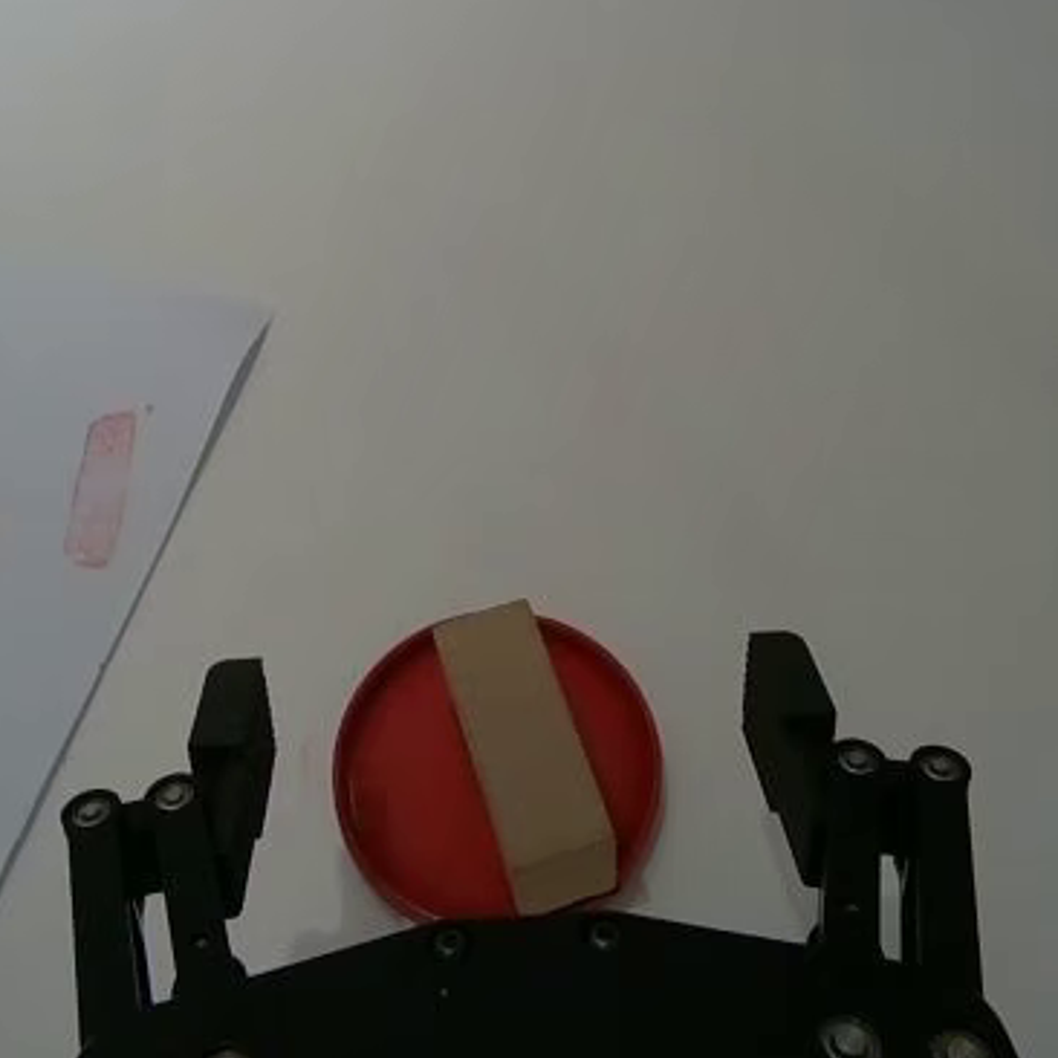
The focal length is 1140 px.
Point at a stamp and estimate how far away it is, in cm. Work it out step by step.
Pixel: (524, 750)
Edge pixels: (476, 772), (578, 740)
Apparent span = sqrt((578 - 476)^2 + (772 - 740)^2) = 107 px
True span ≈ 1.7 cm
Depth = focal length * true span / apparent span = 1140 * 1.7 / 107 = 18.1 cm
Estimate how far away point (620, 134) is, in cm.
33.7
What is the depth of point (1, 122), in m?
0.359
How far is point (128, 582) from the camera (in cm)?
26.1
